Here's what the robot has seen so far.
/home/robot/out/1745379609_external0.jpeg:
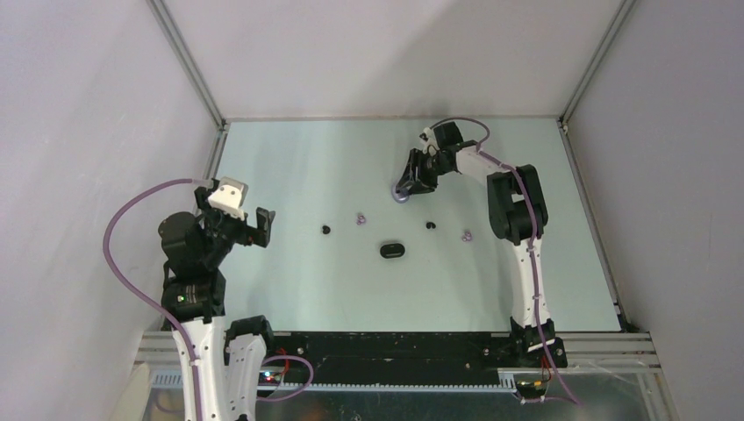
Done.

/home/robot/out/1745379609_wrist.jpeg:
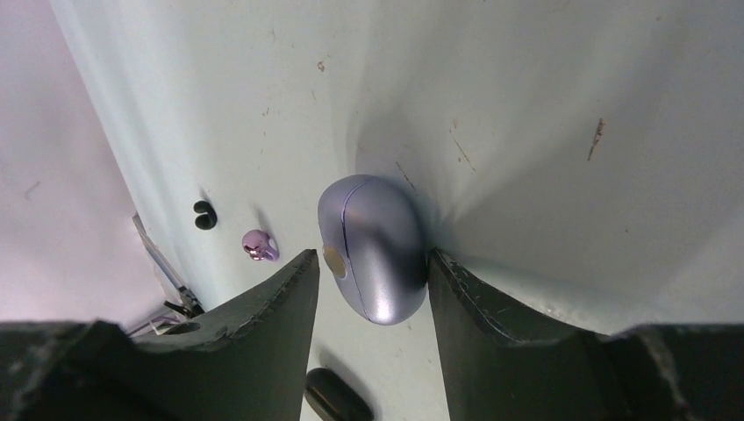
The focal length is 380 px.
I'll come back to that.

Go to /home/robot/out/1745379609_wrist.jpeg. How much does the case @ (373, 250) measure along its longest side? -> About 6.0 cm.
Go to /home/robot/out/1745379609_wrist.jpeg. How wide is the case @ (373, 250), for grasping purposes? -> About 4.1 cm.
